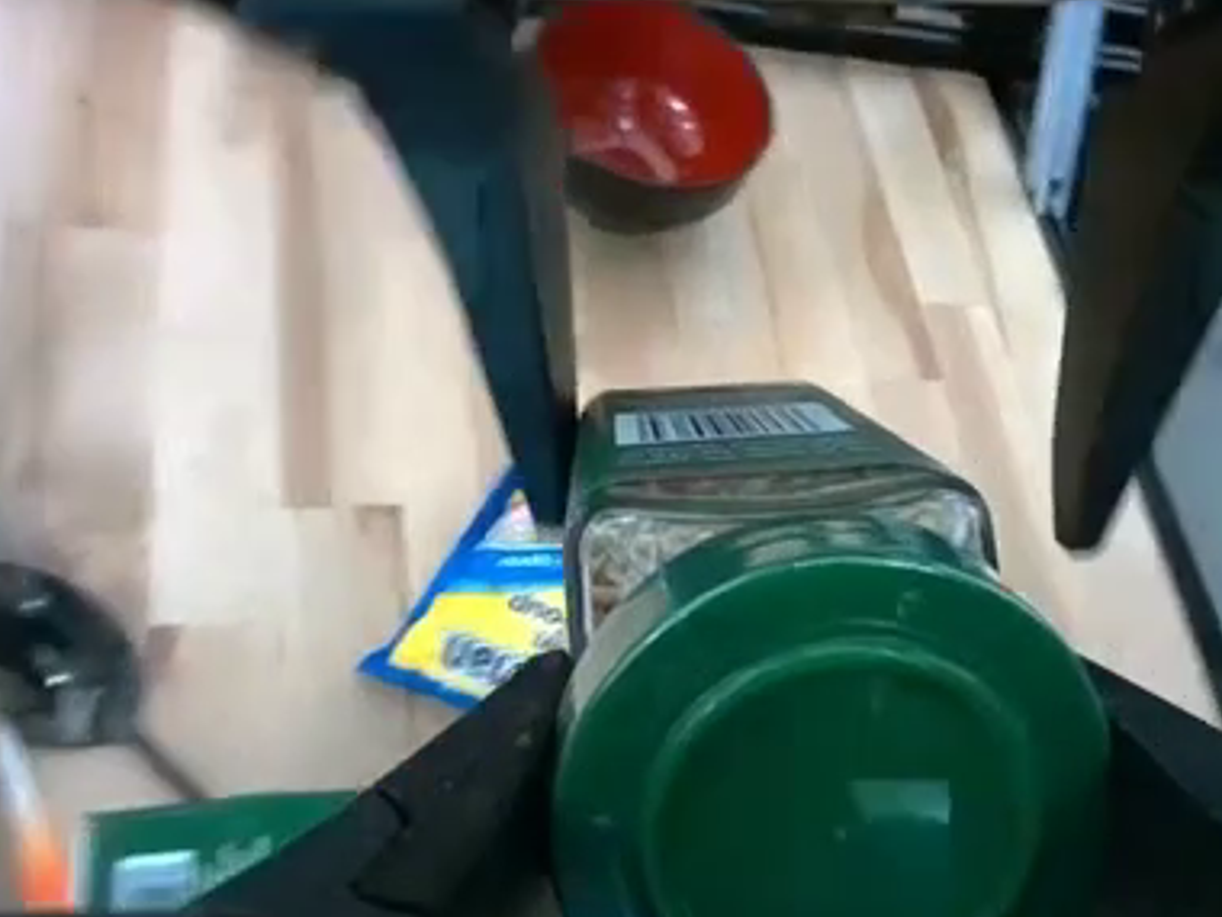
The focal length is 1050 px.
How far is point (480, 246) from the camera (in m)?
0.141
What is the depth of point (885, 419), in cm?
50.2
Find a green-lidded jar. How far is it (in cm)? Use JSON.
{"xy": [831, 777], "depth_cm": 8.1}
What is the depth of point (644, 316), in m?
0.485
